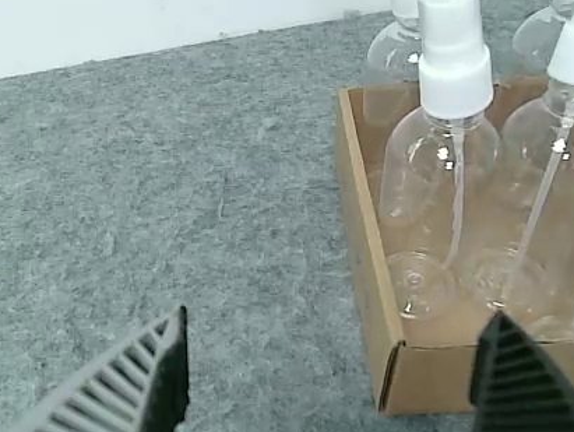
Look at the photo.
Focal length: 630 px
1. please estimate depth for the box wall located at x=426, y=378
Use m. Roughly is fine.
0.27 metres
2. what is distance of the point at x=192, y=90 to the camera
Use m. Roughly is fine.
0.49 metres
3. Which is closer: the point at x=11, y=361, the point at x=323, y=73?
the point at x=11, y=361
